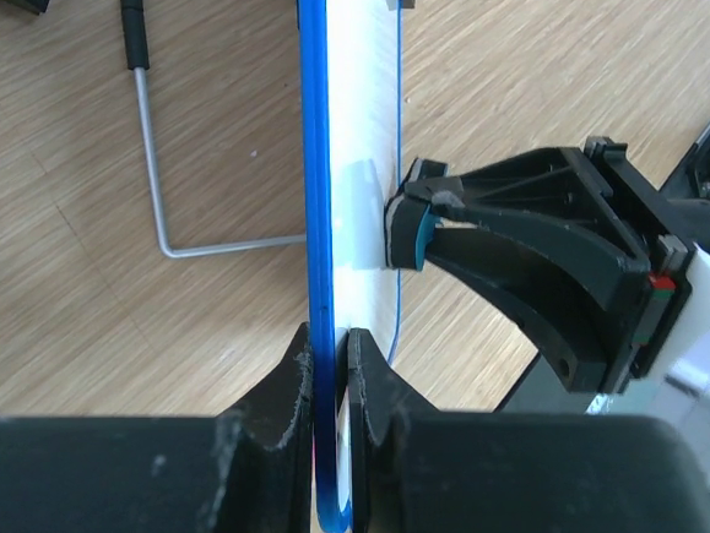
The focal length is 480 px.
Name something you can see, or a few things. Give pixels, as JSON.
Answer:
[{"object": "bent metal wire stand", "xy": [153, 174]}]

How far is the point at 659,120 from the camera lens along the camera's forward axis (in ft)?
1.81

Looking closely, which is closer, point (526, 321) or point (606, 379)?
point (606, 379)

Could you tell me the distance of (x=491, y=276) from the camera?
23.5 cm

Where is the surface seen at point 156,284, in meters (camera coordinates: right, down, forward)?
(-0.106, 0.010, 0.255)

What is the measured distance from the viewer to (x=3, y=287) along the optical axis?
8.50 inches

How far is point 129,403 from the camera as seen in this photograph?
9.88 inches

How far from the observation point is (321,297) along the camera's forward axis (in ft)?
0.39

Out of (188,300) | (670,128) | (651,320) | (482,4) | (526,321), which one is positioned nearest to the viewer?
(651,320)

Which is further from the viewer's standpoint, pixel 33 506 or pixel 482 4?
pixel 482 4

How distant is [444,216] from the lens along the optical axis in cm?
23.2

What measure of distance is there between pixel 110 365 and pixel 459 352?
0.854 feet

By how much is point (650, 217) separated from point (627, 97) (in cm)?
39.6

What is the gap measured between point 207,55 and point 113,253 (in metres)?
0.12

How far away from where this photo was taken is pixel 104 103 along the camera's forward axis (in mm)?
234

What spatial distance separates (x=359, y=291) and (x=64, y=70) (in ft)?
0.59

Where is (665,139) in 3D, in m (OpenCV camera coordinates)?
(0.361, -0.148, 0.565)

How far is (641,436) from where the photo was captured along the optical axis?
0.03 m
